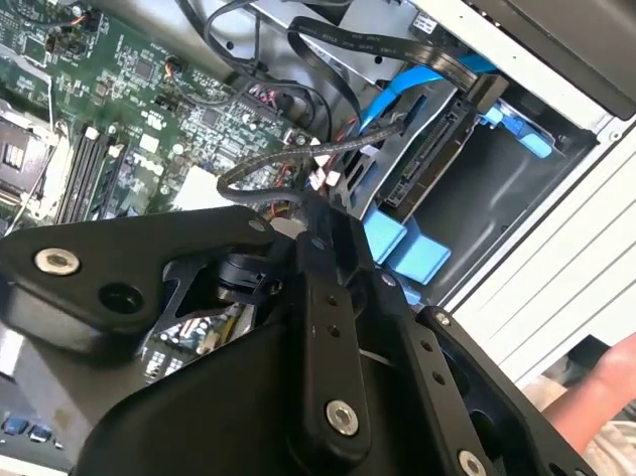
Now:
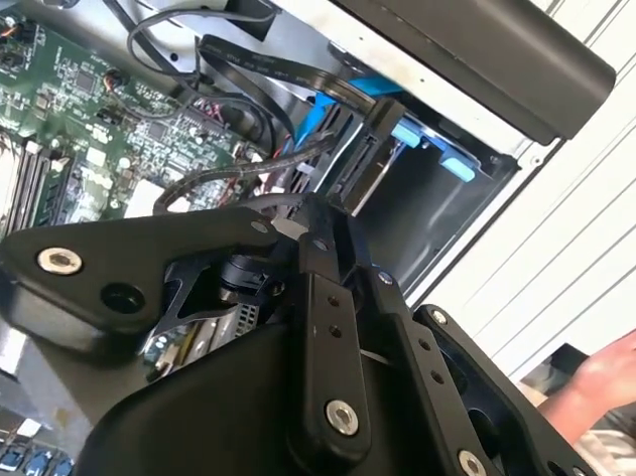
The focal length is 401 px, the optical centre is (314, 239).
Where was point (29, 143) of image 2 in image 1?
[89, 129]
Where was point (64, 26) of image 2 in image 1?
[127, 15]
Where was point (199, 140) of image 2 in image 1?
[252, 126]
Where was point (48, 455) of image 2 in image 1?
hidden
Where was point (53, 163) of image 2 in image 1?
[111, 149]
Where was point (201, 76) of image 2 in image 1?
[258, 64]
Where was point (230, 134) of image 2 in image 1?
[281, 121]
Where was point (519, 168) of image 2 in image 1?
[597, 143]
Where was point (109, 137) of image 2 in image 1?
[163, 124]
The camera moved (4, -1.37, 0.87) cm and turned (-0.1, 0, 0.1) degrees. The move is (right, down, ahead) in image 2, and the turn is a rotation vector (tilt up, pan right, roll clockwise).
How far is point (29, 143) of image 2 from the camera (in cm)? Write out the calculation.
Match in image 1: (89, 129)
Lens distortion: small
With the camera's turn undone = (89, 129) rotated by (0.1, 0, -0.1) degrees = (89, 129)
Shift in x = 89 - 29 = 60 px
Pixels from centre = 89 - 314 = -225 px
Depth = (focal length * move right - pixels from centre * move ahead) / shift = (401 * 4 - (-225) * 0.87) / 60 = (1604 - (-195.75)) / 60 = 1799.75 / 60 = 30.0 cm
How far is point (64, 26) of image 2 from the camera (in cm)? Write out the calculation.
Match in image 1: (127, 15)
Lens distortion: small
With the camera's turn undone = (127, 15) rotated by (0.1, 0, -0.1) degrees = (126, 14)
Shift in x = 126 - 64 = 62 px
Pixels from centre = 126 - 314 = -188 px
Depth = (focal length * move right - pixels from centre * move ahead) / shift = (401 * 4 - (-188) * 0.87) / 62 = (1604 - (-163.56)) / 62 = 1767.56 / 62 = 28.5 cm
